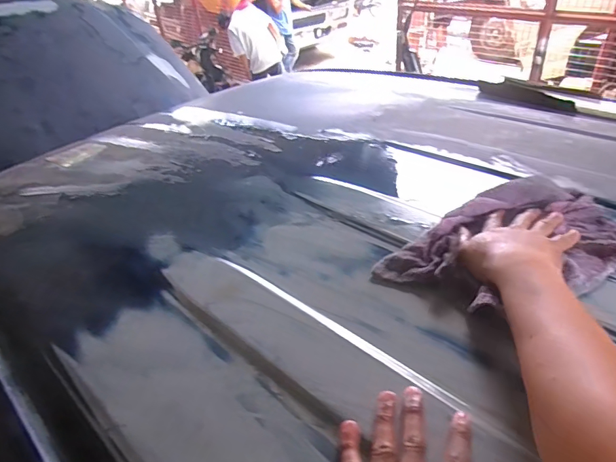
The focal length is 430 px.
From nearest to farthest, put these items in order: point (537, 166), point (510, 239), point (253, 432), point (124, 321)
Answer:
point (253, 432) < point (510, 239) < point (124, 321) < point (537, 166)

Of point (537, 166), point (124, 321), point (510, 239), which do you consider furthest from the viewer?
point (537, 166)

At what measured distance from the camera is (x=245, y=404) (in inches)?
15.35

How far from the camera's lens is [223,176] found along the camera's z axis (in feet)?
2.492

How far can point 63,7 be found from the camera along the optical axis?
2304mm

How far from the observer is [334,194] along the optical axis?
0.668 m

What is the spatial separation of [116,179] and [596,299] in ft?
2.577

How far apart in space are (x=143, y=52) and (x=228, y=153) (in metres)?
1.848

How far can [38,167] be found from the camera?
0.979 meters

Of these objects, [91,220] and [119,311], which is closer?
[119,311]

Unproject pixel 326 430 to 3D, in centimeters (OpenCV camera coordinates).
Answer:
(1.6, 16.9, 35.9)

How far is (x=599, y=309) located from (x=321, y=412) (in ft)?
0.963

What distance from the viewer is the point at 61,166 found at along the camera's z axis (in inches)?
37.22

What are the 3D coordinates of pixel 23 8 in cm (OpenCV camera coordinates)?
(-140.0, -109.4, 213.8)

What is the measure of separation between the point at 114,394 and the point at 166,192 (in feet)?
1.291

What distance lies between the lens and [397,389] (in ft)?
1.197

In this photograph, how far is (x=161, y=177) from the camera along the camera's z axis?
30.99 inches

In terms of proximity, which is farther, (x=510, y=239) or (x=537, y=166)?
(x=537, y=166)

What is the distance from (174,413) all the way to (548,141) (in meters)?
0.709

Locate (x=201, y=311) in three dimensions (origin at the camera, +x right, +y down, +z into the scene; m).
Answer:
(-0.121, 0.092, 0.485)

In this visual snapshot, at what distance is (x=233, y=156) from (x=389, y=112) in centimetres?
36.2

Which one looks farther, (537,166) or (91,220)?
(91,220)

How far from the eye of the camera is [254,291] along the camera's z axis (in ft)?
1.606
